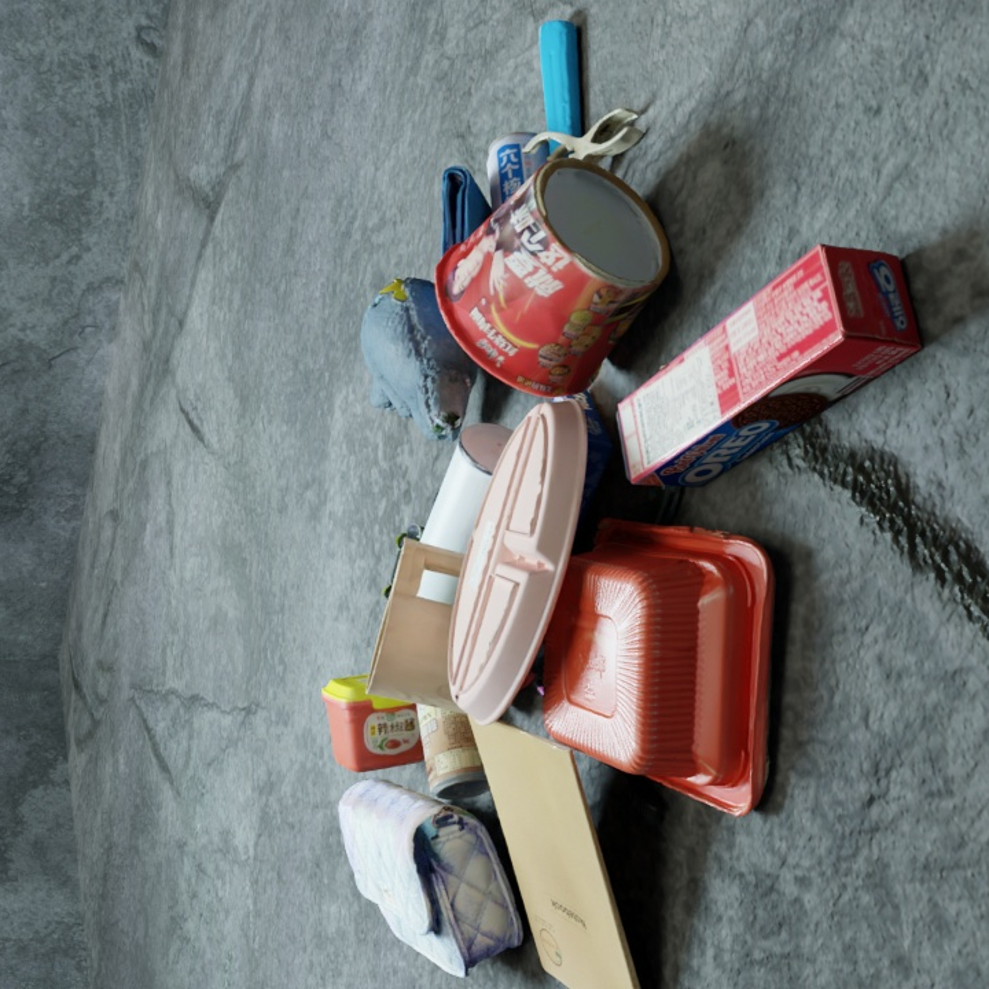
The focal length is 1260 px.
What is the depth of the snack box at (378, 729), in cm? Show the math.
Edges: (361, 674), (378, 770)
True size across the view ≈ 8.9 cm
Size in pixels = √((378 - 361)² + (770 - 674)²) = 97 px
Distance = focal length · true size / size in pixels = 1260 · 8.9 / 97 = 115.6 cm
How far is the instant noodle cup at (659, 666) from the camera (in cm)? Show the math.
Edges: (695, 527), (697, 800)
True size across the view ≈ 16.8 cm
Size in pixels = √((697 - 695)² + (800 - 527)²) = 273 px
Distance = focal length · true size / size in pixels = 1260 · 16.8 / 273 = 77.5 cm
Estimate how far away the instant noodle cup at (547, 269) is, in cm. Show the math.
Edges: (619, 178), (482, 369)
True size across the view ≈ 15.9 cm
Size in pixels = √((619 - 482)² + (369 - 178)²) = 235 px
Distance = focal length · true size / size in pixels = 1260 · 15.9 / 235 = 85.3 cm
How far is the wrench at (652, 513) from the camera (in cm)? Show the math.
Edges: (683, 489), (530, 685)
True size across the view ≈ 17.7 cm
Size in pixels = √((683 - 530)² + (685 - 489)²) = 249 px
Distance = focal length · true size / size in pixels = 1260 · 17.7 / 249 = 89.6 cm
